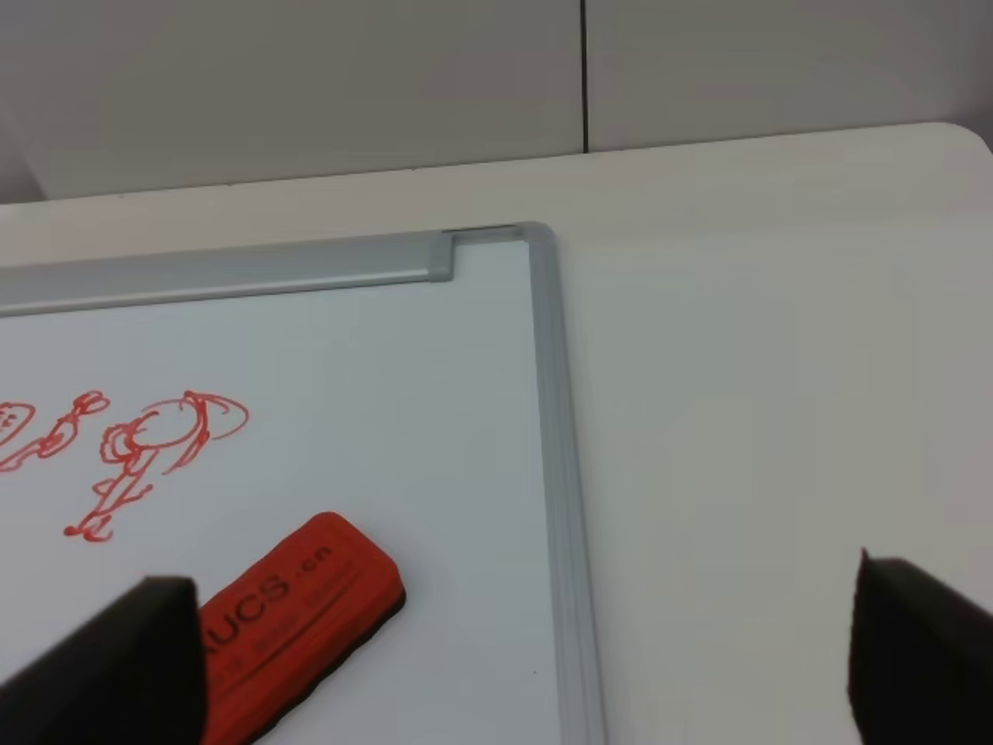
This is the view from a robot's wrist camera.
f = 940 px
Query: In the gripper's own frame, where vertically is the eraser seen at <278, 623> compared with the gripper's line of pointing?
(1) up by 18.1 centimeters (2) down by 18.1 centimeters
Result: 2
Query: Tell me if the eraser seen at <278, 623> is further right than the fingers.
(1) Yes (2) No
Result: 2
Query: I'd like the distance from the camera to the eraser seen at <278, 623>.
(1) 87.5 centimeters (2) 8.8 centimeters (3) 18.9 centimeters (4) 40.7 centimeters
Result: 4
